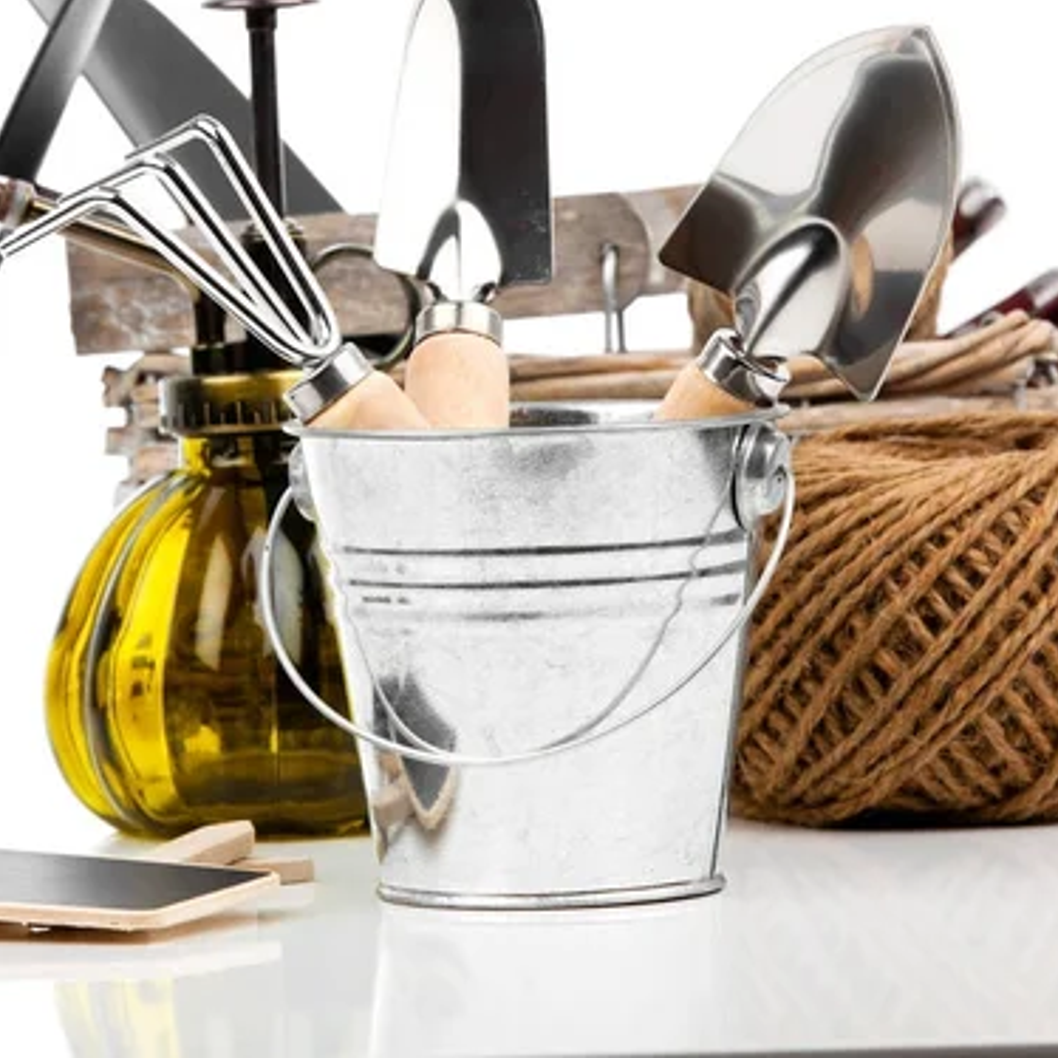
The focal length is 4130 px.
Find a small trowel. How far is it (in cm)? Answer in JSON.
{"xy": [471, 176], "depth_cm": 102.7}
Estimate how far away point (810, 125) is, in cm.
99.7
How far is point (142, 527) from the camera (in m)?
1.111
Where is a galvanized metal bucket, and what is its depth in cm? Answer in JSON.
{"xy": [544, 643], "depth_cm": 95.0}
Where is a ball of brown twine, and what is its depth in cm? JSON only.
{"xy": [960, 629], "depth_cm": 102.3}
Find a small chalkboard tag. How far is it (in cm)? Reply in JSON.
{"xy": [46, 889], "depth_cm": 97.0}
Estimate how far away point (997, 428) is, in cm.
110.0
